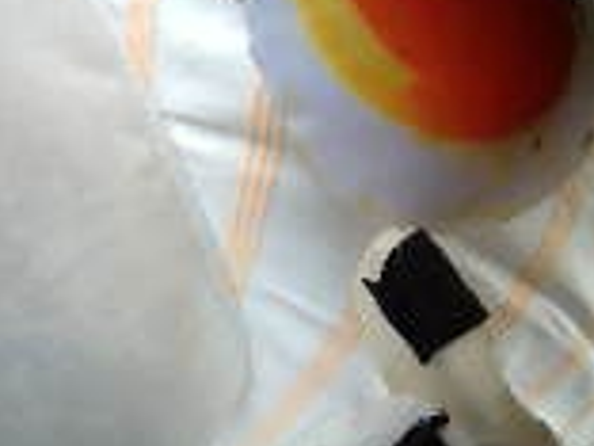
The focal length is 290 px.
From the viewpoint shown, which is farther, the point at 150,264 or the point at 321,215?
the point at 321,215

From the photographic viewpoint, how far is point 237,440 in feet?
0.697

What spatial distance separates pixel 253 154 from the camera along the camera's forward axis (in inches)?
4.78

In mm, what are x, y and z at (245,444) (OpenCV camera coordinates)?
(-29, 192, 212)

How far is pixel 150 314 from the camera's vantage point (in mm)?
92

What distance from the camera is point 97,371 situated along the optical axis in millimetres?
65

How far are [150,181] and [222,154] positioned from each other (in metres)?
0.034

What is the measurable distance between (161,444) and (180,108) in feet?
0.469

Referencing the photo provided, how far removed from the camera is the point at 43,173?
6.2 centimetres

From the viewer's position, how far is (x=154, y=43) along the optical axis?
10.8cm

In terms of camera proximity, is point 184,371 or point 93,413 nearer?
point 93,413

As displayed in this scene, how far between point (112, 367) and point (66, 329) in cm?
2.2

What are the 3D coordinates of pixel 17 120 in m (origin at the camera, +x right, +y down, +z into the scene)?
(-0.075, -0.035, 0.055)

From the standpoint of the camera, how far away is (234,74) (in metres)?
0.110

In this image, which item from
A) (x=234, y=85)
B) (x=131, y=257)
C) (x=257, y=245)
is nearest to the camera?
(x=131, y=257)

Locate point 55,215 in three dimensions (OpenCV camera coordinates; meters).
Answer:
(-0.067, -0.005, 0.063)

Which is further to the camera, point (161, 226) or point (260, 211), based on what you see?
point (260, 211)

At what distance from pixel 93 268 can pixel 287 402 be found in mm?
159

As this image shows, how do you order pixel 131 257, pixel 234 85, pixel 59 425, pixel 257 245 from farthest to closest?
pixel 257 245 > pixel 234 85 > pixel 131 257 > pixel 59 425

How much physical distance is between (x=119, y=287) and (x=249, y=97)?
0.289 ft

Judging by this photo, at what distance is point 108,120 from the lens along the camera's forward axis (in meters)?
0.091

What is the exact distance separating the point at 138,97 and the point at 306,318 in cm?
13.2

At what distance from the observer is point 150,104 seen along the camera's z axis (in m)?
0.116
